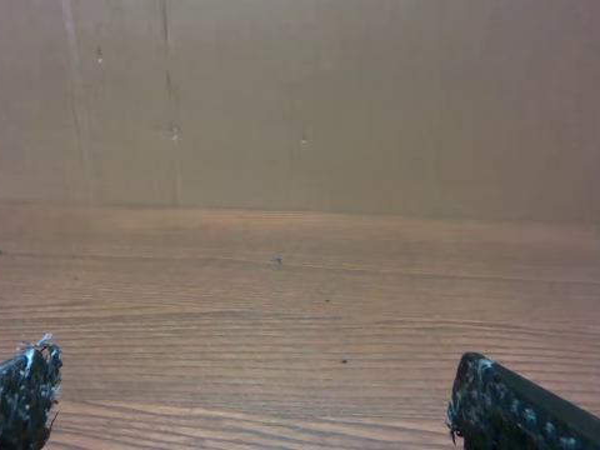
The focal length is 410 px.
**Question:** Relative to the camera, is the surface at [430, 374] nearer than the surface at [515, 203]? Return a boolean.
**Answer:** true

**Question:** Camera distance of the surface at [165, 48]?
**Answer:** 21.3in

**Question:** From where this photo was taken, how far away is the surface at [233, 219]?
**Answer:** 23.5in

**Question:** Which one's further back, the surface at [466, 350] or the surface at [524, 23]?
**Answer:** the surface at [524, 23]

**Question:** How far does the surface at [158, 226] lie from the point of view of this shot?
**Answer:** 22.2in

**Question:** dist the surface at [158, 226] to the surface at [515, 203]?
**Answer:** 21.1in

